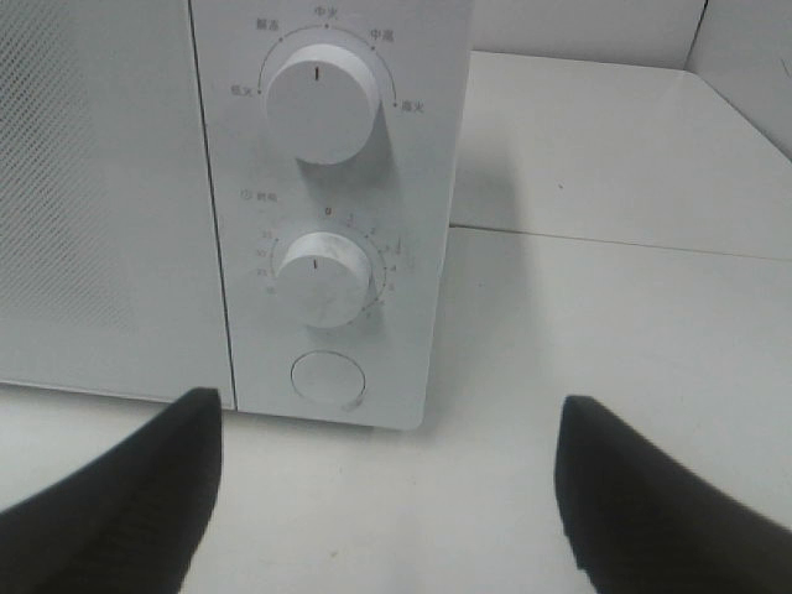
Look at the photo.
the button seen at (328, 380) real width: 4 cm.
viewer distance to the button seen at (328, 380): 29 cm.
